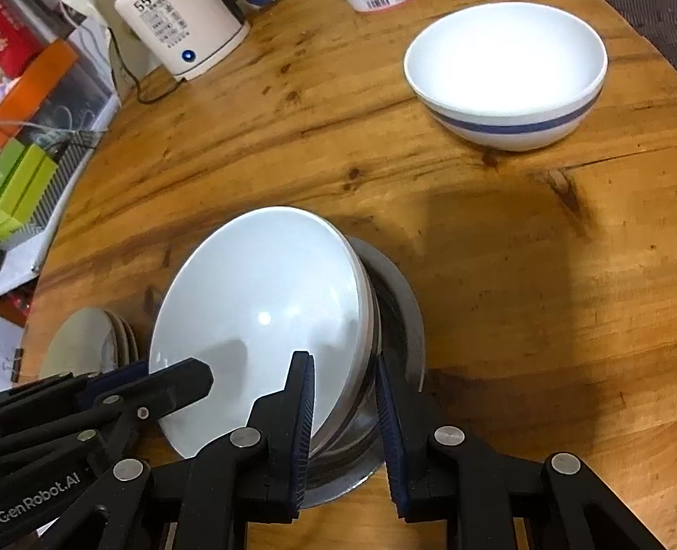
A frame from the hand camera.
Question: What is the distance between the camera and the surface at <632, 162>? I need it in millimetres. Tell me briefly.
Answer: 164 millimetres or so.

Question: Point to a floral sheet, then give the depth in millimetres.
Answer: I don't see the floral sheet anywhere in the frame.

Question: Point to a metal bowl, then give the depth in millimetres.
Answer: <396, 301>, 152 millimetres

